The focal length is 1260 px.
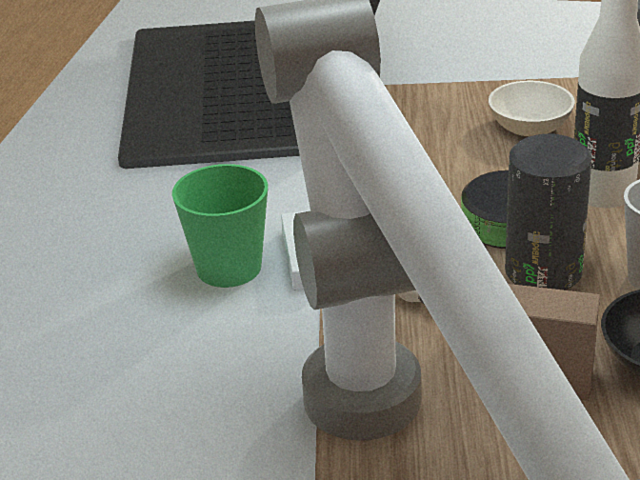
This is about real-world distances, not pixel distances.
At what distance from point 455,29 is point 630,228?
1.753ft

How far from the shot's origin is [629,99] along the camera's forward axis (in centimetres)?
110.9

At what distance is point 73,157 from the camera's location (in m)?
1.302

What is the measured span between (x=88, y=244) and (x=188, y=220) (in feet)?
0.495

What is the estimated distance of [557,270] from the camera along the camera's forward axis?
41.41 inches

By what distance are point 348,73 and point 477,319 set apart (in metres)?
0.192

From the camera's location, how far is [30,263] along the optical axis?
1149mm

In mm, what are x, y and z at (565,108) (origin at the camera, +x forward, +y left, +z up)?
(1294, -251, 135)

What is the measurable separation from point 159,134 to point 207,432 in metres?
0.441

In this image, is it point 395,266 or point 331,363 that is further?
point 331,363

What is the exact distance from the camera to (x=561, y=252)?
41.04 inches

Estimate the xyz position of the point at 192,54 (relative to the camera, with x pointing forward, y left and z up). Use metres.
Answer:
(1.454, 0.146, 0.213)

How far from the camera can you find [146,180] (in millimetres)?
1257

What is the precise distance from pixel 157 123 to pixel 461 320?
0.615m

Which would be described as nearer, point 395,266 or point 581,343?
point 395,266

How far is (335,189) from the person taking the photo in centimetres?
86.5

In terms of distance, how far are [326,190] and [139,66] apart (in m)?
0.629

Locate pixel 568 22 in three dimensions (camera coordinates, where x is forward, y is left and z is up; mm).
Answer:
(1503, -294, 258)

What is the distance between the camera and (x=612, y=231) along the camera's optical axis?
1.140 meters

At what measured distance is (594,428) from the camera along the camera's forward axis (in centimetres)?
77.2
